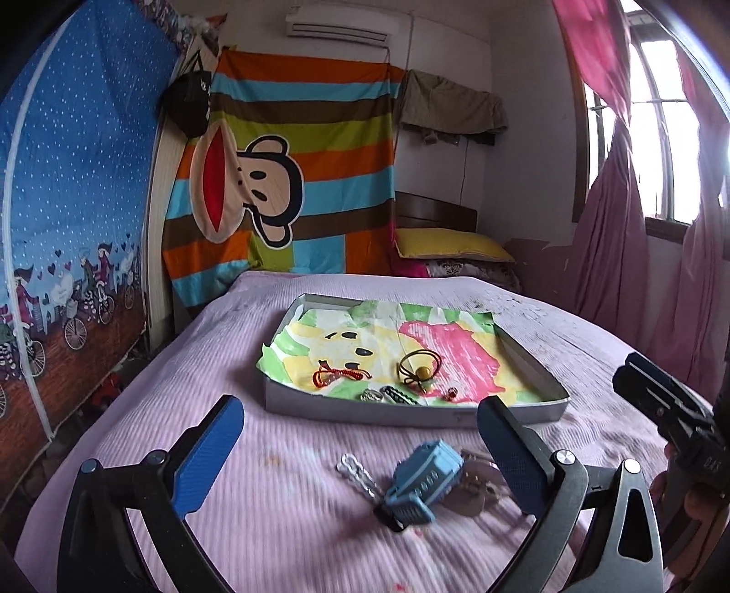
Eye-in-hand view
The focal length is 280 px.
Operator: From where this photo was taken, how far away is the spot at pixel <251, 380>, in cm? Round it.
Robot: 26 cm
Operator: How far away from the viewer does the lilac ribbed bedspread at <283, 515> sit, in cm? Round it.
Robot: 14 cm
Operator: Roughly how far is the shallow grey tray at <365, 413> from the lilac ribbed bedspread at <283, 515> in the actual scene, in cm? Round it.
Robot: 12 cm
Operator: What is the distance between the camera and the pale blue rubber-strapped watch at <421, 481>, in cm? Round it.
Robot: 15 cm
